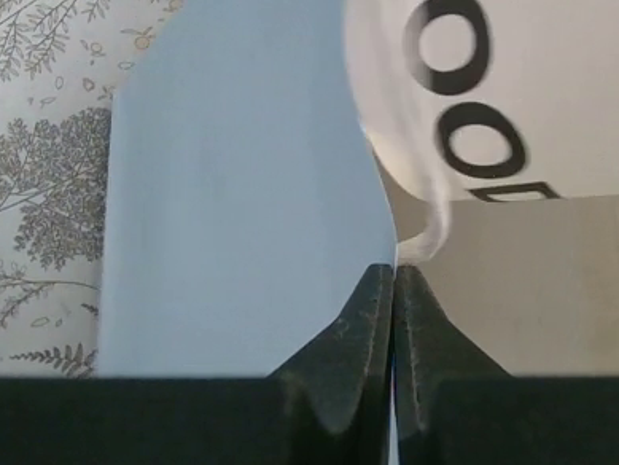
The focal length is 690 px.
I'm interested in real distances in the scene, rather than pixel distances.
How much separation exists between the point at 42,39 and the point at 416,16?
34.1 centimetres

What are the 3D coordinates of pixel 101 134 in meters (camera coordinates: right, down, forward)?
(-0.121, -0.058, 0.420)

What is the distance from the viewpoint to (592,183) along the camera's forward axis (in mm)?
127

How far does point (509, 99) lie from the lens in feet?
0.414

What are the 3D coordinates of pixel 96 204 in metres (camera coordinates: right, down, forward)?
(-0.121, -0.017, 0.415)

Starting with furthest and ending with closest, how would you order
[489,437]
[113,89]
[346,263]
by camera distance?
[113,89] → [346,263] → [489,437]

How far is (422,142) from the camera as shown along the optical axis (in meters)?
0.143

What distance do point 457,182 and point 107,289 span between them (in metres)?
0.269

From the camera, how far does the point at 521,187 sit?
0.448 ft

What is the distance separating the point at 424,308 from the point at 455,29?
0.056 metres

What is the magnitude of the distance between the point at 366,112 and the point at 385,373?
0.078m

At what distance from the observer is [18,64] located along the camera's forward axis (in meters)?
0.415

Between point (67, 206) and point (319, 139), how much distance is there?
0.887ft

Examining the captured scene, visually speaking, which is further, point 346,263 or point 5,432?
point 346,263

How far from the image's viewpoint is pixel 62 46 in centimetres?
42.2

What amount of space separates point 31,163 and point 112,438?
0.406m

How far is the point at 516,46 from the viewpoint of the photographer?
0.121 m

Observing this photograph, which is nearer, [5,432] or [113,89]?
[5,432]

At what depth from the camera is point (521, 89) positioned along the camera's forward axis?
124 mm

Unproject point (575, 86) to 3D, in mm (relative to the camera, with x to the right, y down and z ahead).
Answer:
(48, -26, 117)

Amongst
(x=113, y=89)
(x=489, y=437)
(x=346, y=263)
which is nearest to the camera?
(x=489, y=437)

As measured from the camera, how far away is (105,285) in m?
0.374
